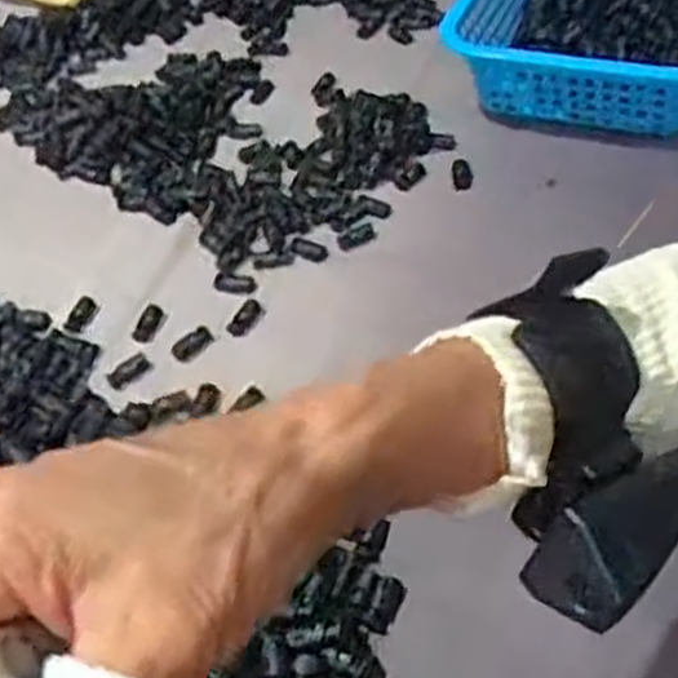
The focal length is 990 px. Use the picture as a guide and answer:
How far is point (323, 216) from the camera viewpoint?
29.26 inches

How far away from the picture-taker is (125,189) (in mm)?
795

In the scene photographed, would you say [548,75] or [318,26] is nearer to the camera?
[548,75]

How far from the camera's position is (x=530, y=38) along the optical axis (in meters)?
0.822

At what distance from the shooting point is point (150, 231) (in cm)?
76.2

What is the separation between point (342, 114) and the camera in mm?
801

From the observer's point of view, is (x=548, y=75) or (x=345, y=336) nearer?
(x=345, y=336)

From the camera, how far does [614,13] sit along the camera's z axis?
2.599ft

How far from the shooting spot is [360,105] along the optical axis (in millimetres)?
808

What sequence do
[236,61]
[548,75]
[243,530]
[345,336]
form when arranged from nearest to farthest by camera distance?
[243,530], [345,336], [548,75], [236,61]

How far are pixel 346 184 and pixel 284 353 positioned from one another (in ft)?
0.570

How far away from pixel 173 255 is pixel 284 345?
13.2 centimetres

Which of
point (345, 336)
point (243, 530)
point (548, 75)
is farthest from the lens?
point (548, 75)

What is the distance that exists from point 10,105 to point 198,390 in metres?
0.425

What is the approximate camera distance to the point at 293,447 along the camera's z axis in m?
0.233

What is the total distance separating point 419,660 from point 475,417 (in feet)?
0.839

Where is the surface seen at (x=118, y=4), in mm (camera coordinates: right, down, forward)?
(-218, -332, 982)

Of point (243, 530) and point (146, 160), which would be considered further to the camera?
point (146, 160)

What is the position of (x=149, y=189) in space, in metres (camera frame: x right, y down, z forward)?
(-0.148, -0.119, 0.788)

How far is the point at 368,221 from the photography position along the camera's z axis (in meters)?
0.726

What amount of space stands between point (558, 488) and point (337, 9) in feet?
2.432

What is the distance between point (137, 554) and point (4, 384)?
1.568ft

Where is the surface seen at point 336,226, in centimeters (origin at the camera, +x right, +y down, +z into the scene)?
(-0.2, -8.3, 73.0)
